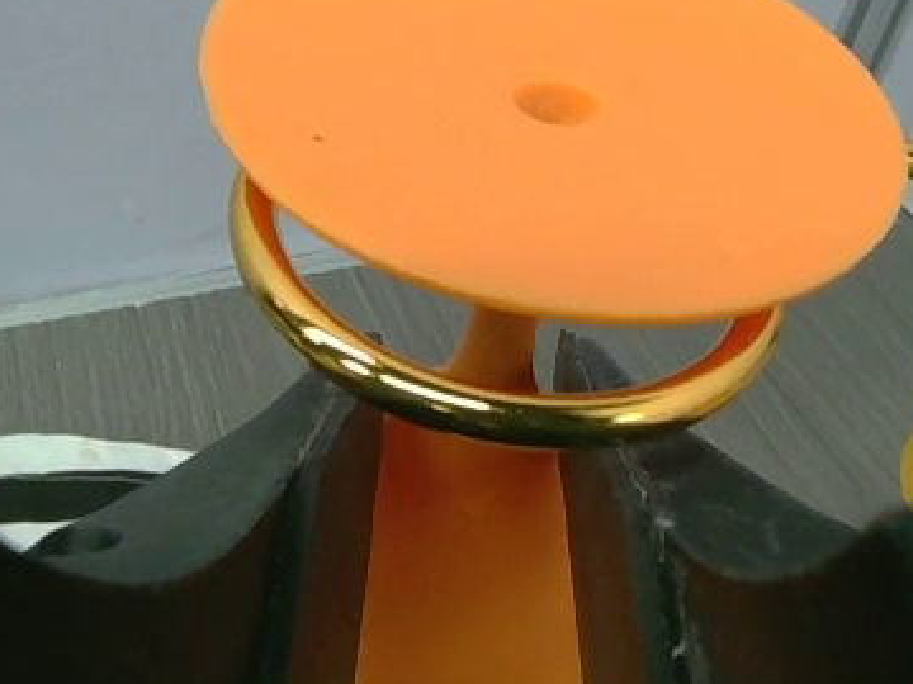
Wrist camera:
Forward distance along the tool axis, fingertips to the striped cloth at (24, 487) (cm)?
Approximately 8.5 centimetres
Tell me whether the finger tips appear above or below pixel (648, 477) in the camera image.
Above
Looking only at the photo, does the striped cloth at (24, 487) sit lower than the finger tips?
Yes
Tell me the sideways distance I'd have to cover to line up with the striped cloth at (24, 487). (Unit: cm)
Left 16.9 centimetres
